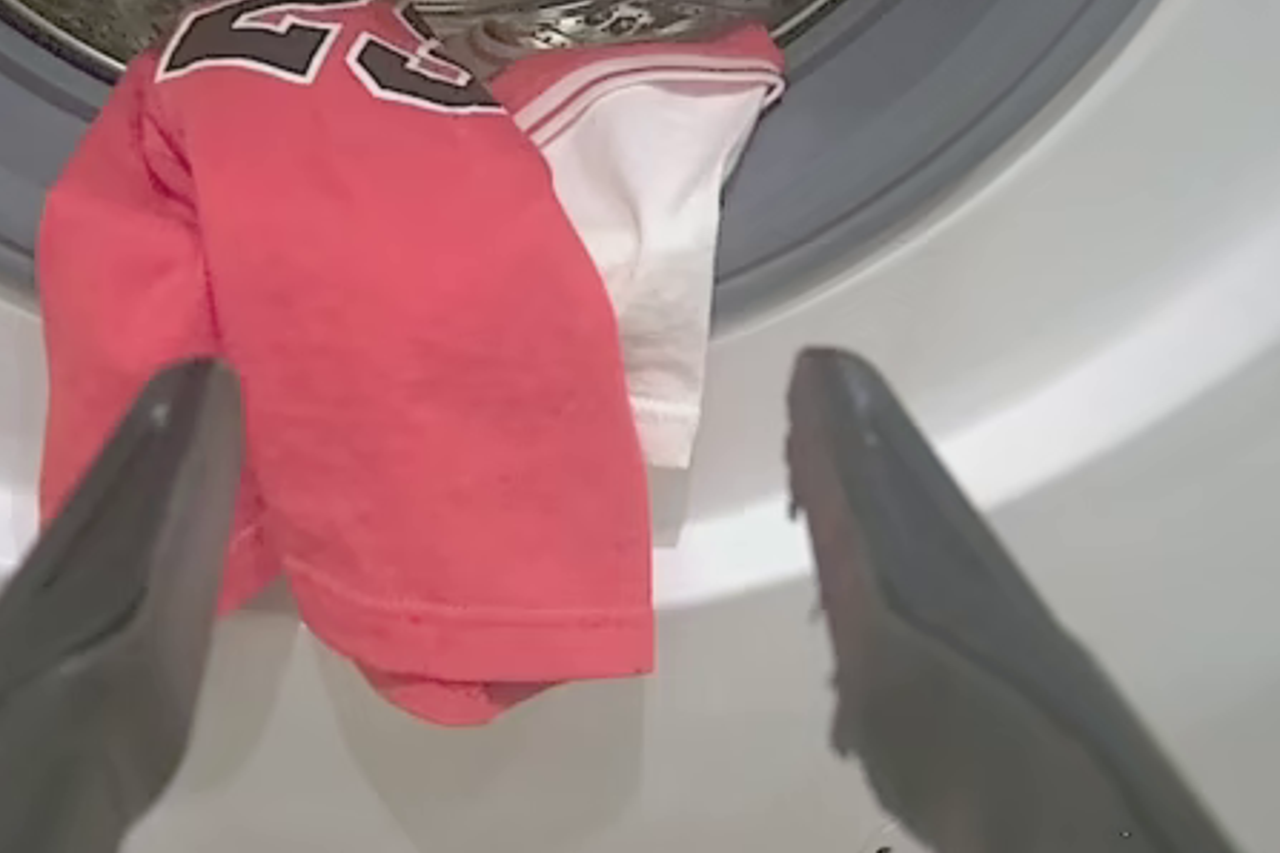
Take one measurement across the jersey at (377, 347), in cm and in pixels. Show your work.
Physical size ≈ 13.1 cm
Endpoints: (49, 355), (616, 342)
Apparent size = √((616 − 49)² + (355 − 342)²) = 567 px
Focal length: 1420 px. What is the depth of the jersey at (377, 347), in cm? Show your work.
Distance = focal length × physical size / apparent size = 1420 × 13.1 / 567 = 32.8 cm
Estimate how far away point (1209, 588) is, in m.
0.388
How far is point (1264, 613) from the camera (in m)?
0.397
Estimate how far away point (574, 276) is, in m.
0.329
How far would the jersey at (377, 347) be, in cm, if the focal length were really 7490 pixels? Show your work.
Distance = focal length × physical size / apparent size = 7490 × 13.1 / 567 = 173.0 cm
